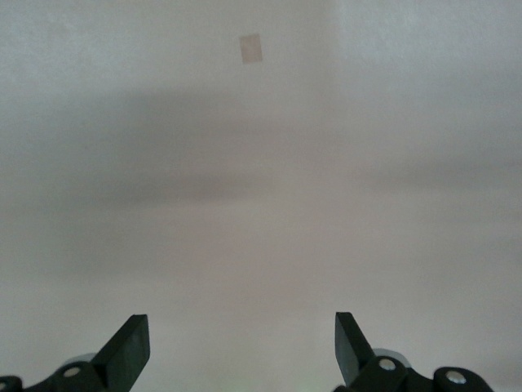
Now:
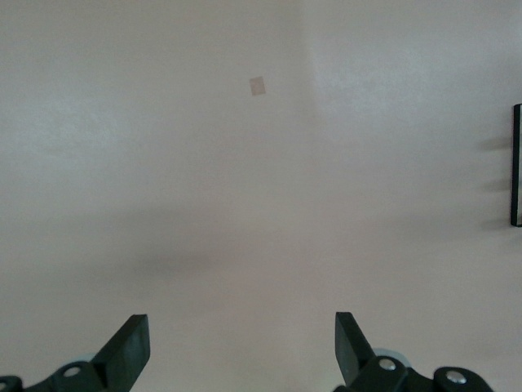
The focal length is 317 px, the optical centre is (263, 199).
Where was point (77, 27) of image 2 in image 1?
out of view
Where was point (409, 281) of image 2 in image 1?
[421, 308]
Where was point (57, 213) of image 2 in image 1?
out of view
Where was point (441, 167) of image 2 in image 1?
[495, 182]
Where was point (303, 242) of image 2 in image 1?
[299, 259]
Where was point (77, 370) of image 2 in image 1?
on the gripper
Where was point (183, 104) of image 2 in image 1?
[142, 70]
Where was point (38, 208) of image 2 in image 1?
out of view
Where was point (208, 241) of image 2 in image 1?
[180, 249]
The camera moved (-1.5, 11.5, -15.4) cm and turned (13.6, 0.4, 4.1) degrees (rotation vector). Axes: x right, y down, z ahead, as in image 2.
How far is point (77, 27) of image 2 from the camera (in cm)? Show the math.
Same point in image 1: out of view, so can't triangulate
Depth by eye ≈ 53.3 cm
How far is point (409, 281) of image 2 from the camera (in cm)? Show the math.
Same point in image 1: (421, 308)
Lens distortion: small
Corrected for the turn = (421, 308) rotated by (-13.6, -0.4, -4.1) degrees = (448, 387)
Disparity in y = 387 - 281 = 106 px
Pixels from centre = 387 - 199 = 188 px
Depth = (focal length * move down - pixels from centre * move ahead) / disparity = (317 * 11.5 - 188 * (-15.4)) / 106 = (3645.5 - (-2895.2)) / 106 = 6540.7 / 106 = 61.7 cm
